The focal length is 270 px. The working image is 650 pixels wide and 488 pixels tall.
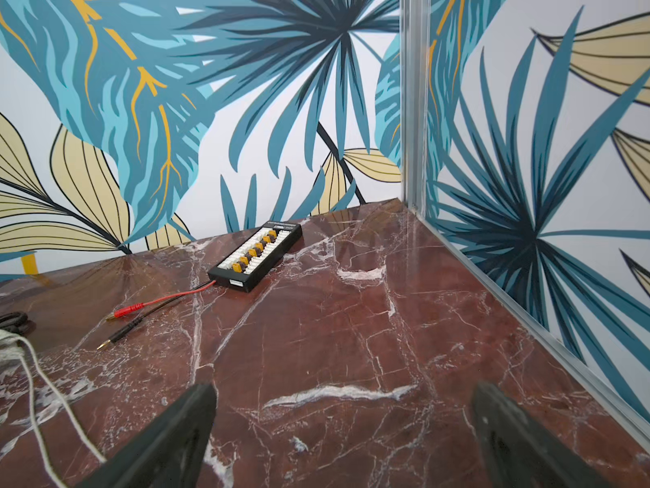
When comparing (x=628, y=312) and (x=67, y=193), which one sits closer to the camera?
(x=628, y=312)

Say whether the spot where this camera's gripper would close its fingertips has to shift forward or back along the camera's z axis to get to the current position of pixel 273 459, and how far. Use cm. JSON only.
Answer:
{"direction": "forward", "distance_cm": 11.4}

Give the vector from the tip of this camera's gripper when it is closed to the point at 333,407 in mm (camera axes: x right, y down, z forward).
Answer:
(1, 79, 136)

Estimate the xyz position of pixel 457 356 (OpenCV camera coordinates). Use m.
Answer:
(0.124, 0.098, 0.249)

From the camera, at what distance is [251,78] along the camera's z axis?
0.435 metres

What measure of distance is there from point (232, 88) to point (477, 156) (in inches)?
15.04

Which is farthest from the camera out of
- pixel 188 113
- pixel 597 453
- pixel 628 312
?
pixel 188 113

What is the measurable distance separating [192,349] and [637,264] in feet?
1.375

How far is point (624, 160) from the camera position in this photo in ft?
0.648

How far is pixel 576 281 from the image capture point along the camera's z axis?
26.1 centimetres

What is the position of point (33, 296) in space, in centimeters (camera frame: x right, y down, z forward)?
(-43.8, 7.4, 44.3)

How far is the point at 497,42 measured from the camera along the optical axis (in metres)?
0.291

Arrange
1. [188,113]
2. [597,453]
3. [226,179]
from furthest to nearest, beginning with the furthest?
[226,179] > [188,113] > [597,453]

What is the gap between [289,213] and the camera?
0.544 metres

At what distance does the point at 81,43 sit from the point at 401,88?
1.542 ft

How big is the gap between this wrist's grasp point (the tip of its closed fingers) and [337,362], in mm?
179

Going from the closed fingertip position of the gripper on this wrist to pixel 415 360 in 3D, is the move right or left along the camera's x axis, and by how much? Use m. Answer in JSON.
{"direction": "right", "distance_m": 0.079}

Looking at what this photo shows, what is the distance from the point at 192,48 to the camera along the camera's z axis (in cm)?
40.7

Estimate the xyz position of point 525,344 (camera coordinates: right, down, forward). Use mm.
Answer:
(189, 88, 246)

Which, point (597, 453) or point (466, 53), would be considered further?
point (466, 53)

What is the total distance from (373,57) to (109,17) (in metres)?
0.375

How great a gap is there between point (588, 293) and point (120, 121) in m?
0.633

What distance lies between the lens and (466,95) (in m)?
0.357

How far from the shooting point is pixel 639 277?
0.673 ft

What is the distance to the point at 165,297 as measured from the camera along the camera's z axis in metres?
0.376

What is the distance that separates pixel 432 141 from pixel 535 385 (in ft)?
1.229
